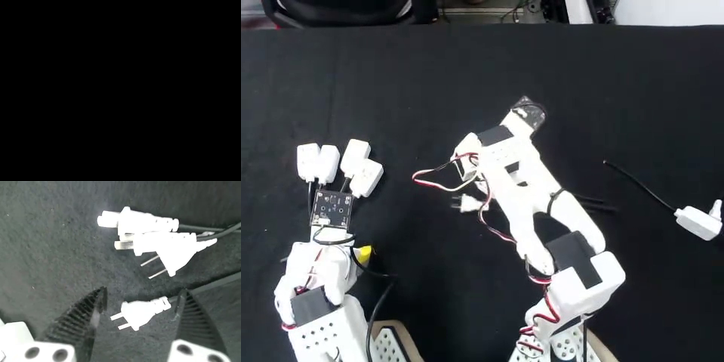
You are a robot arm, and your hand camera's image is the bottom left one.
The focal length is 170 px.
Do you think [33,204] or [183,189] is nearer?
[183,189]

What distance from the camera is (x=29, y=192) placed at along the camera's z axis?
139 millimetres

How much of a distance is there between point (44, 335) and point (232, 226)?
128 mm

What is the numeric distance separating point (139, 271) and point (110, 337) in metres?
0.084

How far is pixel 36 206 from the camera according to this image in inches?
5.62

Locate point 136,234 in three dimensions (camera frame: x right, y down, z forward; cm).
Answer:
(1.2, -2.4, 11.8)

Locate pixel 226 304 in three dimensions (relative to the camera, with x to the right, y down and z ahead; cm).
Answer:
(8.5, 2.8, 13.5)

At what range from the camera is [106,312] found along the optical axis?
0.170m

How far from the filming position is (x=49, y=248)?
0.156m

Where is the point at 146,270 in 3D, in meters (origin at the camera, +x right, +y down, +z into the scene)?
(0.023, 0.001, 0.141)

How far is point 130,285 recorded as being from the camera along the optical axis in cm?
15.1

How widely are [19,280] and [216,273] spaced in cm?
18.5

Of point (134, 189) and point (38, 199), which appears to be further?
point (38, 199)

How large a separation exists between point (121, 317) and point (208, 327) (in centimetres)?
9.1

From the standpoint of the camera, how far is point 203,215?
4.55 inches

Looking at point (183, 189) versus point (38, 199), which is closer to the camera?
point (183, 189)

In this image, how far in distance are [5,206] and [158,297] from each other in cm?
15.6

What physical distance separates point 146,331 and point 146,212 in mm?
109

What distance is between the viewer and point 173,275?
137 mm

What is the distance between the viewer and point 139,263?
140mm

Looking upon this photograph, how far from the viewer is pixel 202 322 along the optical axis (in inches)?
3.63
